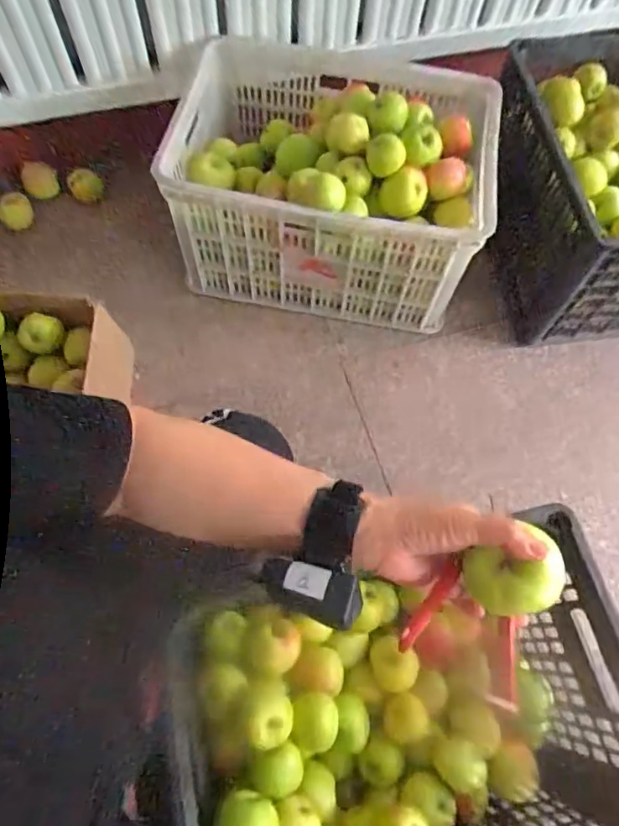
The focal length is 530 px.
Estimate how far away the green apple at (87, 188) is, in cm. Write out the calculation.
Edges: (66, 185), (104, 185)
Actual span ≈ 8.1 cm
Apparent span = 104 − 66 = 38 px
Distance from the camera = focal length × actual span / apparent span = 530 × 8.1 / 38 = 113.0 cm
